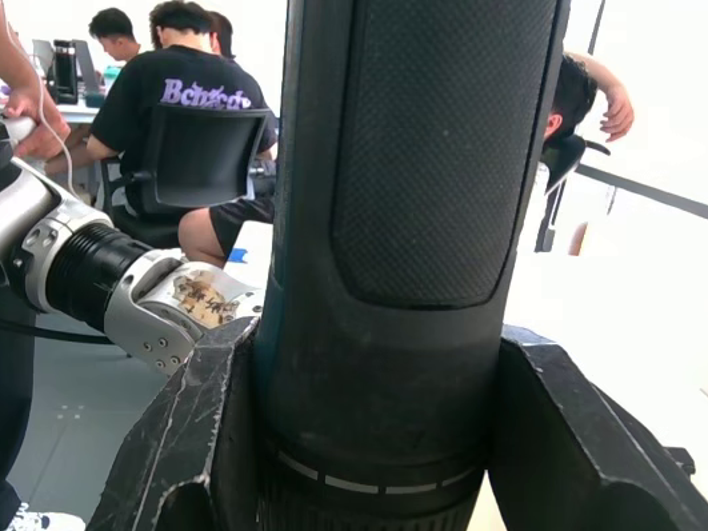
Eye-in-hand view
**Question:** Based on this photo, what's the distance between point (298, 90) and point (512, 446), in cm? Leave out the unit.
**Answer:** 5.8

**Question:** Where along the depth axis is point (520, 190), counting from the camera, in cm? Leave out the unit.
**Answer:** 6.9

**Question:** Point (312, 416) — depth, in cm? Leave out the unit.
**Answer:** 7.3

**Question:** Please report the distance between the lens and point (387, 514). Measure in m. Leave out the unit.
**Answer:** 0.077

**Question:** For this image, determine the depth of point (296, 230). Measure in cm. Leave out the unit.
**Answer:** 6.7

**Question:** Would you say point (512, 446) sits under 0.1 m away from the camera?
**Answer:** yes

